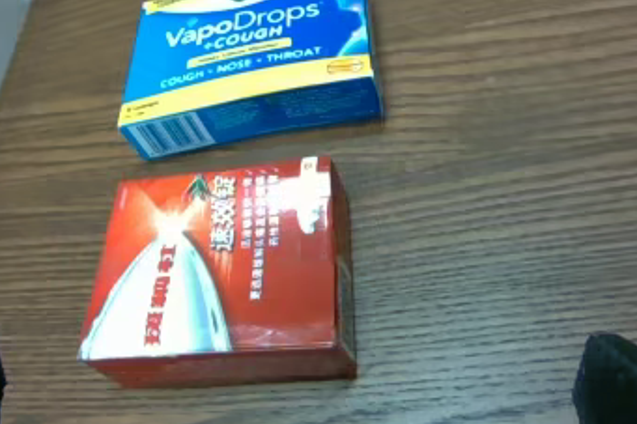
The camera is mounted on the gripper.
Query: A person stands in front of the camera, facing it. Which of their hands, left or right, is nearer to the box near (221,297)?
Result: Right.
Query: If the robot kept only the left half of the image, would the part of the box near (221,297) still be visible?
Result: Yes.
